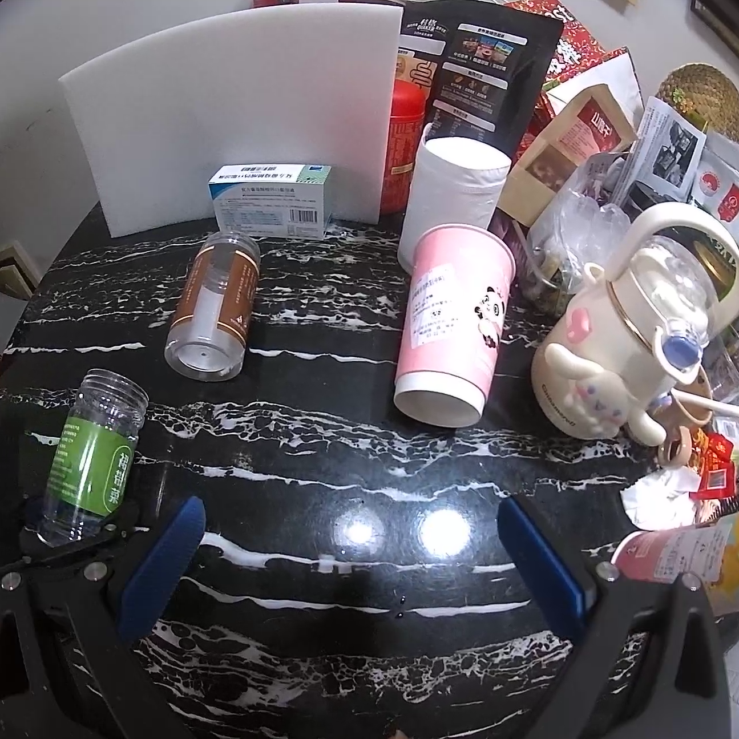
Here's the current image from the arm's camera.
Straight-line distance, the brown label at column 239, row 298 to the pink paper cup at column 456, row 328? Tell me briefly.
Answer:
Looks like 15.8 centimeters.
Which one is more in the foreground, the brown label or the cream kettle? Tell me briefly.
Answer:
The cream kettle is closer to the camera.
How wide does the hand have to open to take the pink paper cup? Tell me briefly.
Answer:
Roughly 6.9 centimeters.
